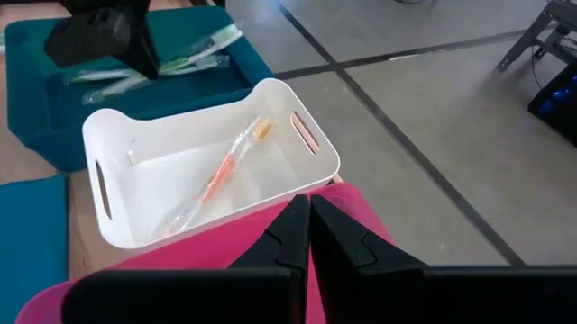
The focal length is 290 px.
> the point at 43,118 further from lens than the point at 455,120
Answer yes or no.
No
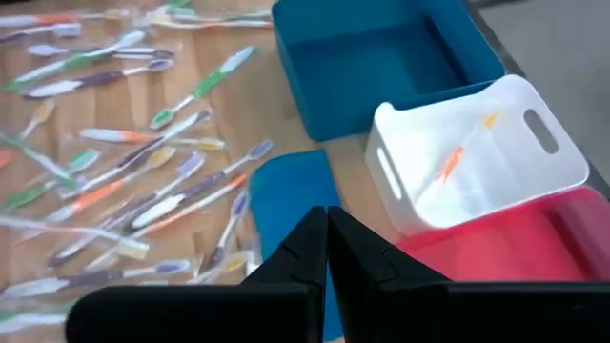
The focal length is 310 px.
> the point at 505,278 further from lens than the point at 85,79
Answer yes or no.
No
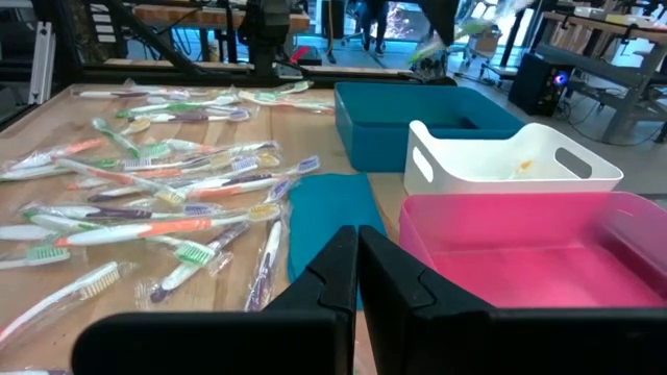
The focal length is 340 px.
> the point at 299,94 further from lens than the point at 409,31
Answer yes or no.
No
